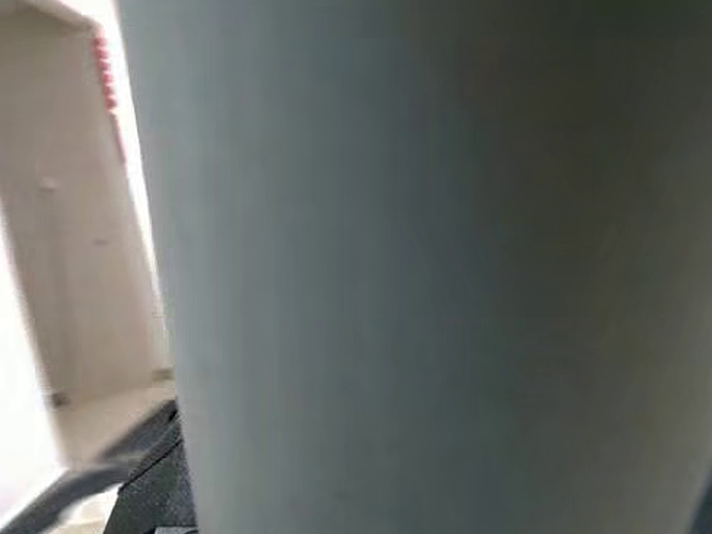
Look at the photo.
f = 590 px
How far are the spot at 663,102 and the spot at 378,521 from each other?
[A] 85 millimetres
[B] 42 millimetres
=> B
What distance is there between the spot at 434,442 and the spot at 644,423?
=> 19 millimetres
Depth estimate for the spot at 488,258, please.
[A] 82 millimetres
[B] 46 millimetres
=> B
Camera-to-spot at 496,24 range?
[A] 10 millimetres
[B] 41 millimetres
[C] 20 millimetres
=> B
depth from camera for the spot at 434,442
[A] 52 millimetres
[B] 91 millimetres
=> A
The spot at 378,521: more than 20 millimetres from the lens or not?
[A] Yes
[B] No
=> A
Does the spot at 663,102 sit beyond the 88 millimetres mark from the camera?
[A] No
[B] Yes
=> A
